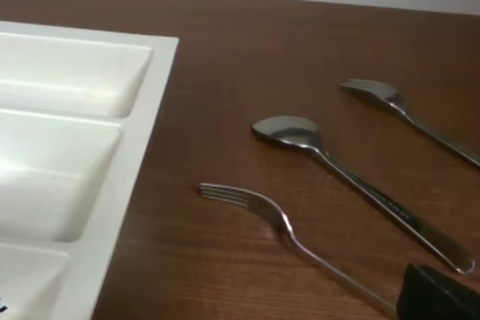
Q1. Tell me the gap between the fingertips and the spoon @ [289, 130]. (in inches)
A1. Approximately 10.8 inches

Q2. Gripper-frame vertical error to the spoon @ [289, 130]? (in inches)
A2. 3.1 inches down

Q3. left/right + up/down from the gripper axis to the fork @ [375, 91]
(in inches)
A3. 6.7 inches to the right / 2.6 inches down

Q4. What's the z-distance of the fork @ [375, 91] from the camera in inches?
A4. Approximately 15.9 inches

